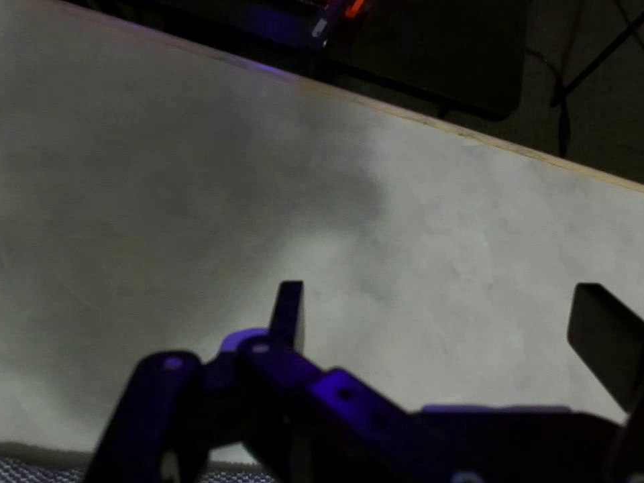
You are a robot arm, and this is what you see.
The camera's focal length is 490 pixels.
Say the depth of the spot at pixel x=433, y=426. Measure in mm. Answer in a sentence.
Relative to the camera, the spot at pixel x=433, y=426 sits at a depth of 80 millimetres.
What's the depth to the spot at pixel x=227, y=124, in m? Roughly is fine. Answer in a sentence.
The range from the camera to the spot at pixel x=227, y=124 is 0.35 metres.
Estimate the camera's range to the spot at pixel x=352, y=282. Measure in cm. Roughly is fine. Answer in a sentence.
The spot at pixel x=352, y=282 sits 35 centimetres from the camera.
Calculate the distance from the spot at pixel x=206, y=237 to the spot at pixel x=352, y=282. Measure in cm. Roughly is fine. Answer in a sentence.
In the real scene, the spot at pixel x=206, y=237 and the spot at pixel x=352, y=282 are separated by 10 centimetres, point to point.
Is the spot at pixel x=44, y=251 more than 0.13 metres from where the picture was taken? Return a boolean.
True
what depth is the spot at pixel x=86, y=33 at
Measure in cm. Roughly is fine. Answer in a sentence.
In this image, the depth of the spot at pixel x=86, y=33 is roughly 35 centimetres.
